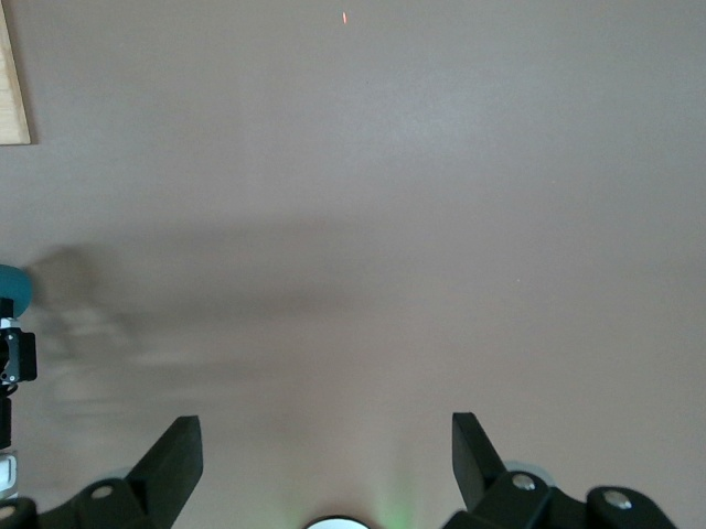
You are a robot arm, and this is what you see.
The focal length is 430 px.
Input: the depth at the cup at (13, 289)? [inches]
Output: 21.6 inches
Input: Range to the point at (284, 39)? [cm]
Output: 52.4 centimetres
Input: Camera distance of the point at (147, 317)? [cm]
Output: 61.0 centimetres
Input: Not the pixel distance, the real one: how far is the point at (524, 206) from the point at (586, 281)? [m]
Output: 0.144 metres
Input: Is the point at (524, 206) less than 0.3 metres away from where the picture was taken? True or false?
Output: False
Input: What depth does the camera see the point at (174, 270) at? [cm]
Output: 59.4 centimetres
